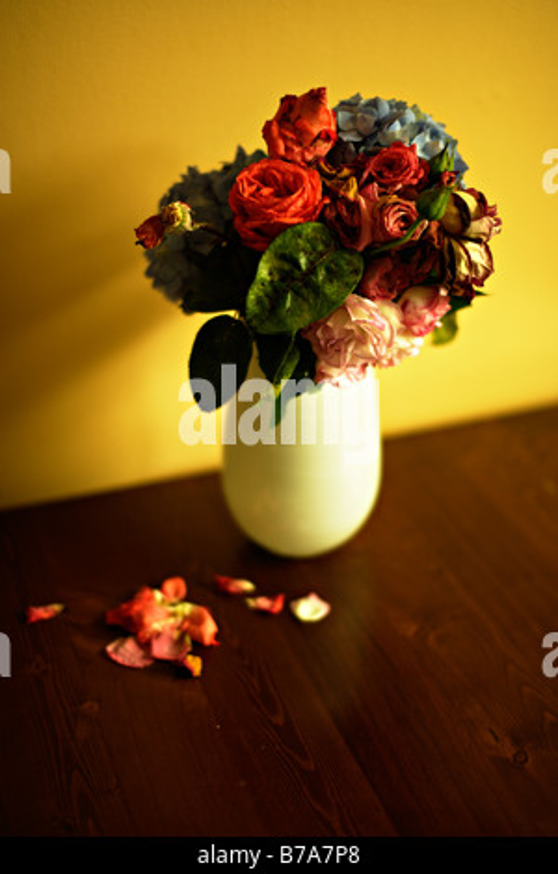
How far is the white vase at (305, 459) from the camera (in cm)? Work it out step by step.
Edge pixels: (310, 384), (308, 557)
Physical span ≈ 20.9 cm
Span in the image = sqrt((310 - 308)^2 + (557 - 384)^2) = 173 px
Focal length ≈ 840 px
Distance from the camera = focal length * physical span / span in the image = 840 * 20.9 / 173 = 101.5 cm
